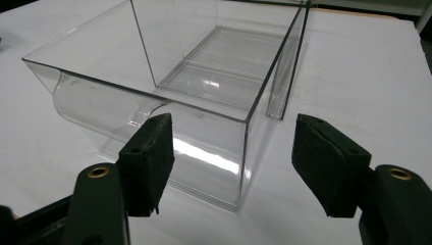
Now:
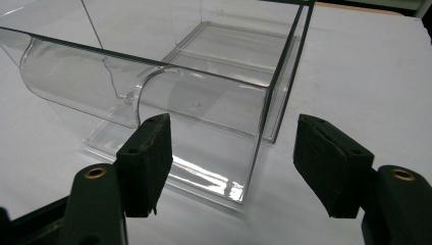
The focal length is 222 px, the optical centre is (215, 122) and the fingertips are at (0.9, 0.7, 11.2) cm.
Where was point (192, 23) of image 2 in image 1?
[207, 29]
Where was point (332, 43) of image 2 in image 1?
[332, 43]
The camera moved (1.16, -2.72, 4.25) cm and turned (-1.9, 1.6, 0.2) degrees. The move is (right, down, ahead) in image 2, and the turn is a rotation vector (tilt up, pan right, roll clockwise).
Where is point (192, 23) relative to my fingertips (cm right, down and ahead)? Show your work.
Match in image 1: (207, 29)
Lens distortion: small
With the camera's turn undone = (207, 29) rotated by (1.9, -1.6, -0.2) degrees = (200, 20)
Shift in x = 200 - 192 = 8 px, too small to triangulate
Depth by eye: about 31.8 cm
Right of the camera = (x - centre x) * depth / focal length = (192 - 215) * 31.8 / 222 = -3.3 cm
Down from the camera = (y - centre y) * depth / focal length = (23 - 122) * 31.8 / 222 = -14.2 cm
From the fingertips = (right, down, depth) - fingertips = (-3.3, -14.2, 31.8) - (0.9, 0.7, 11.2) = (-4.2, -14.9, 20.6) cm
Between the fingers? no
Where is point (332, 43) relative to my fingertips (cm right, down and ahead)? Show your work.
Match in image 1: (332, 43)
Lens distortion: small
With the camera's turn undone = (332, 43) rotated by (1.9, -1.6, -0.2) degrees = (325, 35)
Shift in y = 35 - 43 = -8 px, too small to triangulate
Depth by eye: about 29.7 cm
Right of the camera: about 15.8 cm
Down from the camera: about -10.6 cm
From the fingertips = (right, down, depth) - fingertips = (15.8, -10.6, 29.7) - (0.9, 0.7, 11.2) = (14.9, -11.3, 18.5) cm
Between the fingers? no
